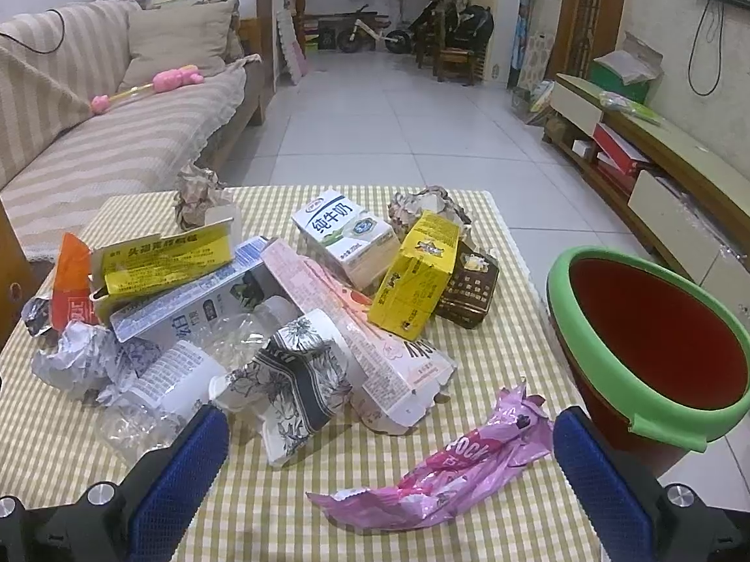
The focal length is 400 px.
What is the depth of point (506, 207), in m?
1.386
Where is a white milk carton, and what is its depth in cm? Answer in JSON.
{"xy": [349, 238], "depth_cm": 32.3}
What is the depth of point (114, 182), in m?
0.610
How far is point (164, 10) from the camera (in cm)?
119.0
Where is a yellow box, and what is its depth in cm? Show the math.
Position in the image: (417, 276)
Edges: (392, 262), (444, 288)
Apparent size = √((444 − 392)² + (288 − 262)²) = 58 px
True size ≈ 3.6 cm
Depth = focal length × true size / apparent size = 400 × 3.6 / 58 = 24.8 cm
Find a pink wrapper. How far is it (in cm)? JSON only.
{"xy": [490, 456], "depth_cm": 21.4}
